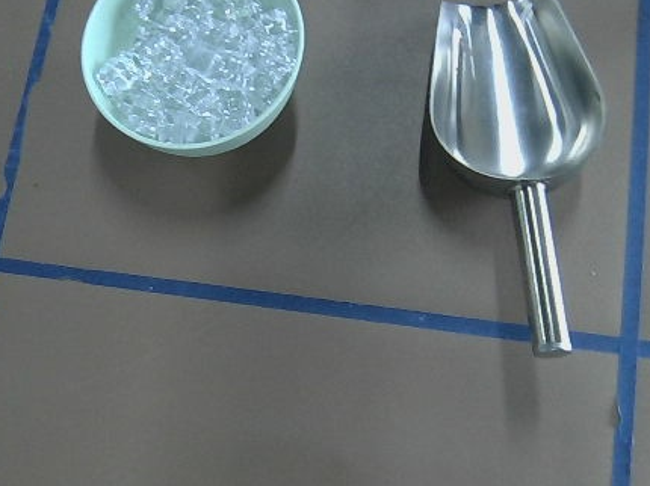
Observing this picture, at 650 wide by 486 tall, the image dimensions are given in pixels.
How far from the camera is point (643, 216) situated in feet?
1.427

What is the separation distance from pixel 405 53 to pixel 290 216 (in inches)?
5.25

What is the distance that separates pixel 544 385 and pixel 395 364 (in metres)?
0.086

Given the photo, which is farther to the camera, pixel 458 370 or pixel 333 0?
pixel 333 0

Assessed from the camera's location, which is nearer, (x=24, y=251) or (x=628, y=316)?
(x=628, y=316)

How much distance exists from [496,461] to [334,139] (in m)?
0.220

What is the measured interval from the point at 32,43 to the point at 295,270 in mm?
252

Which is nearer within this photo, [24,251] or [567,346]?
[567,346]

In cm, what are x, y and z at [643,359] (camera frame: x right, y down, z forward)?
(18.2, 6.8, 41.2)

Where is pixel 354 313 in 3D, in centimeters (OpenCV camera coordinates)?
(1.8, 4.3, 42.8)

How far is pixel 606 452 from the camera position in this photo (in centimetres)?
40.0

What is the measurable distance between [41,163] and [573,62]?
34.3cm

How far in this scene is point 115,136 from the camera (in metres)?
0.467

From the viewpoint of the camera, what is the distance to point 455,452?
15.86 inches

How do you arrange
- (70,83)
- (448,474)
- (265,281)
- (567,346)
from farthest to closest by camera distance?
(70,83) → (265,281) → (448,474) → (567,346)

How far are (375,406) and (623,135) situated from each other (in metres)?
0.227

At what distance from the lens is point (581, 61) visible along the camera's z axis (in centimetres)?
42.9

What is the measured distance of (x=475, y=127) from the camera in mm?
432

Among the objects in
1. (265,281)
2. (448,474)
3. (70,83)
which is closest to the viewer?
(448,474)

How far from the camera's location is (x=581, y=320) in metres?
0.420

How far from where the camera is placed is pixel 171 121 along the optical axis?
431 mm

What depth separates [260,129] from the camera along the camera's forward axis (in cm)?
41.8

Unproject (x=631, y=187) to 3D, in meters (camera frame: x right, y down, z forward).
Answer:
(0.185, -0.033, 0.440)
